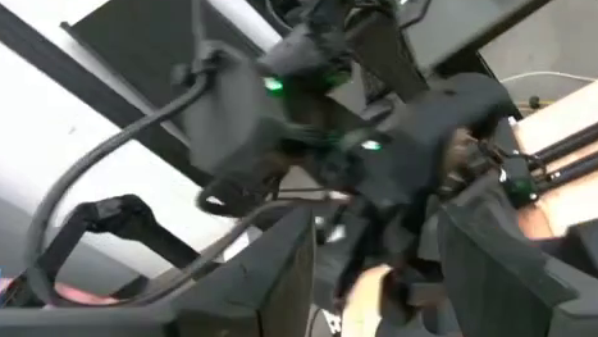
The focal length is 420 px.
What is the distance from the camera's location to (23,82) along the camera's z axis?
9.289 feet

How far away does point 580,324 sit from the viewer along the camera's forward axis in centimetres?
5.1

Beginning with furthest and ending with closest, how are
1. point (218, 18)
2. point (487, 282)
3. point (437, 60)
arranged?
point (218, 18)
point (437, 60)
point (487, 282)

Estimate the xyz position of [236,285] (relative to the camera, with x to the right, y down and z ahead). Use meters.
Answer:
(-0.009, 0.018, 0.067)

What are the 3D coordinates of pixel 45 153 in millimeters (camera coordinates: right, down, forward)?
(-1751, -112, 3071)

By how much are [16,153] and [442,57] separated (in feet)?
10.312

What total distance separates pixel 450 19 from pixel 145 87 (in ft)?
8.693

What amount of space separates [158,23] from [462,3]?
2688 mm

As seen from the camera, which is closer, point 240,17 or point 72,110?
point 72,110

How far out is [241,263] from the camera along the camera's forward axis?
7.4 cm

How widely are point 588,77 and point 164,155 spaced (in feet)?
6.185

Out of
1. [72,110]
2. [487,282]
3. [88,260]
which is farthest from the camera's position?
[88,260]

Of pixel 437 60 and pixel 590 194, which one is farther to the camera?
pixel 437 60

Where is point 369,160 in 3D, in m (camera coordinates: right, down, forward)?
(0.042, -0.005, 0.239)

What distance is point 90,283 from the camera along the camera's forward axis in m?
3.873

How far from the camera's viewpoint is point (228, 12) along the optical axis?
130.58 inches

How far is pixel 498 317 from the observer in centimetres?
7.2

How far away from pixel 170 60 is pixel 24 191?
141.3 cm

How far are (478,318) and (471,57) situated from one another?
34.91 inches

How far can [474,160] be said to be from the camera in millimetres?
241

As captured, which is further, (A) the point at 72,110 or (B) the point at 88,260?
(B) the point at 88,260

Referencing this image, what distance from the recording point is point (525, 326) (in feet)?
0.208

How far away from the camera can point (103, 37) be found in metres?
3.052
